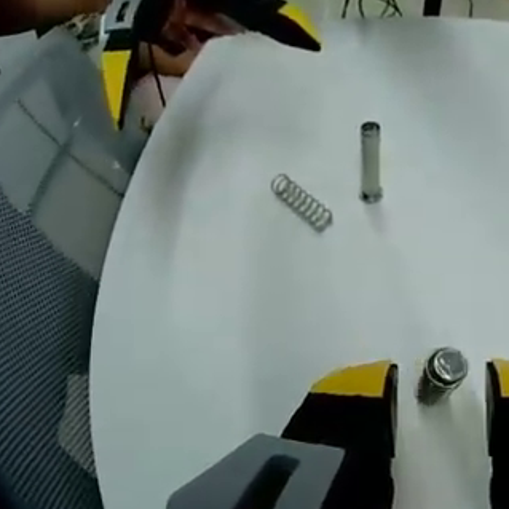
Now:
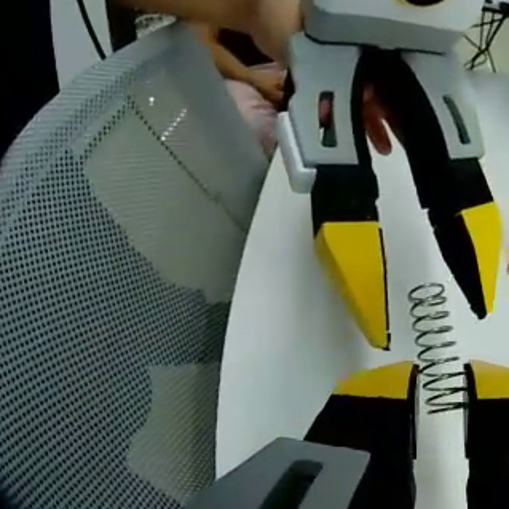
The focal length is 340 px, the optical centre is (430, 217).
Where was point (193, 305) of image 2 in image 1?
[78, 279]
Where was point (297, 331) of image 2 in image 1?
[148, 286]
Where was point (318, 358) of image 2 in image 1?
[163, 310]
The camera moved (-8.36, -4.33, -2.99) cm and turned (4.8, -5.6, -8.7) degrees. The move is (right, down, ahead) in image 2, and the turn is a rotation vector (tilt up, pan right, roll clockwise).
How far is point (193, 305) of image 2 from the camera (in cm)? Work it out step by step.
Same point in image 1: (78, 279)
Lens distortion: too large to triangulate
Estimated depth ≈ 19.5 cm
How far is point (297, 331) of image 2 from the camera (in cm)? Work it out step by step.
Same point in image 1: (148, 286)
Lens distortion: too large to triangulate
Estimated depth ≈ 20.3 cm
